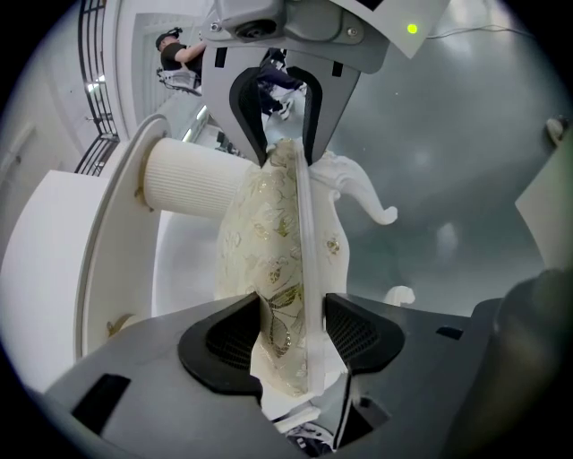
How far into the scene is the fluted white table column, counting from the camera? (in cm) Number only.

37.5

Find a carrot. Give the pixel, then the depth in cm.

Can't see any carrot

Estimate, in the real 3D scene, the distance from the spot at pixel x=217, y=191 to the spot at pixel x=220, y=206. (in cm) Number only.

5.8

